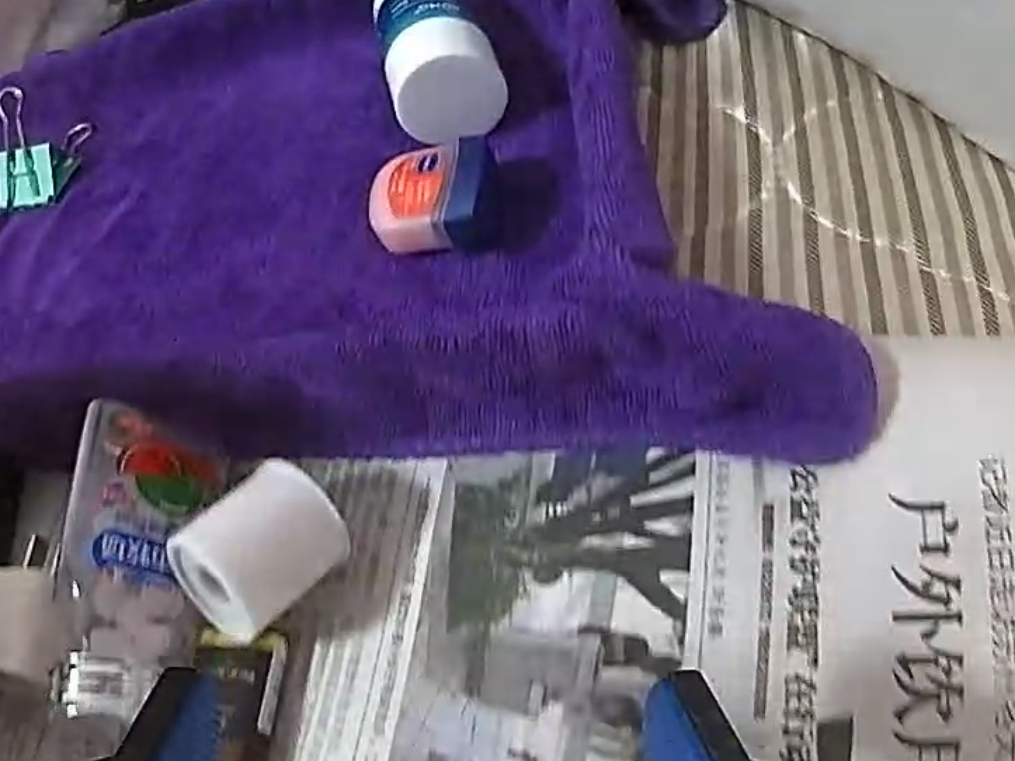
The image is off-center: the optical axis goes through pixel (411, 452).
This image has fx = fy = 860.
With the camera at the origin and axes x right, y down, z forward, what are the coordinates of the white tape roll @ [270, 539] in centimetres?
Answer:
-3.5, 1.6, 18.3
